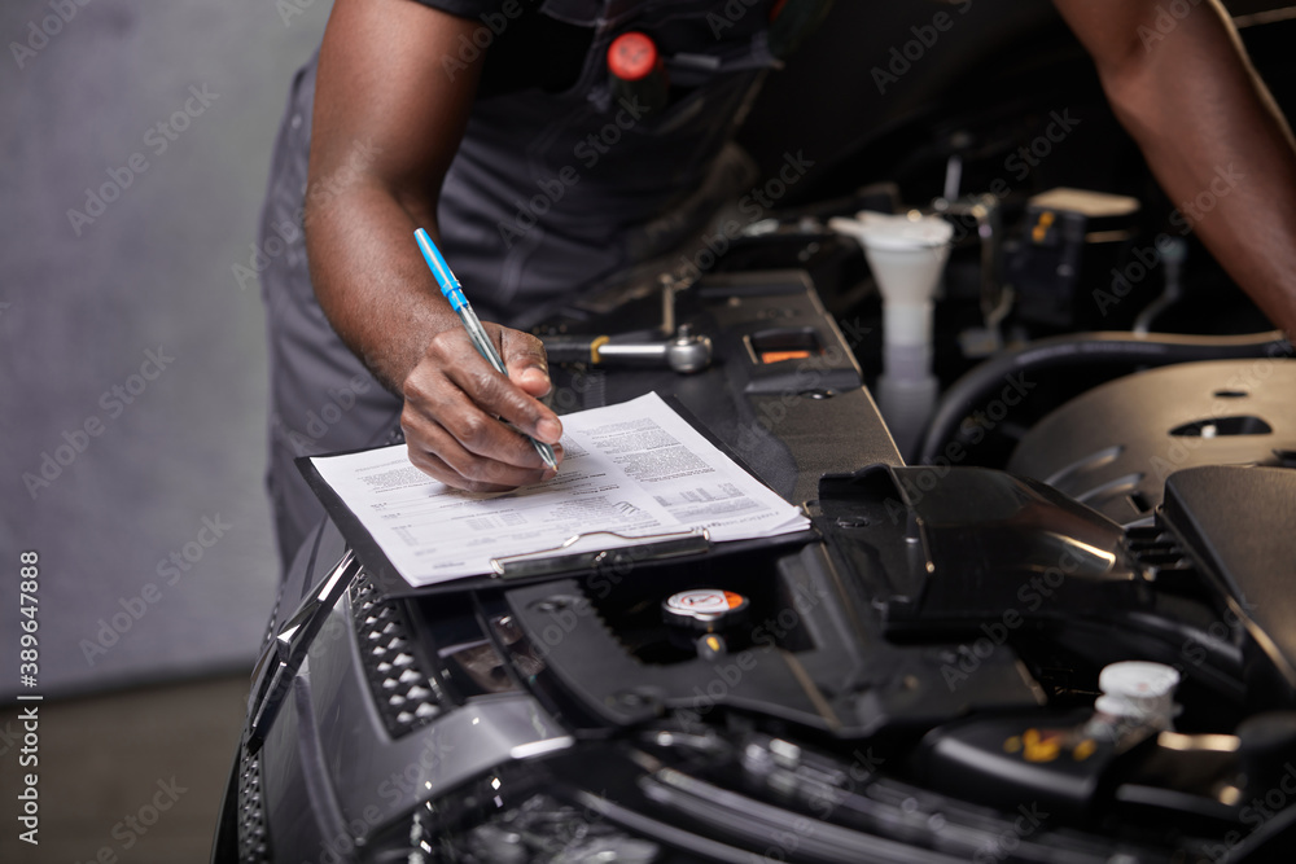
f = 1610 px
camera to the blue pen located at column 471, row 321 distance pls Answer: Approx. 36.9 inches.
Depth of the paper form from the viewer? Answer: Approx. 35.7 inches.
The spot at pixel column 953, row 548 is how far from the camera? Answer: Approx. 31.1 inches.
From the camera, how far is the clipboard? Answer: Approx. 32.8 inches.
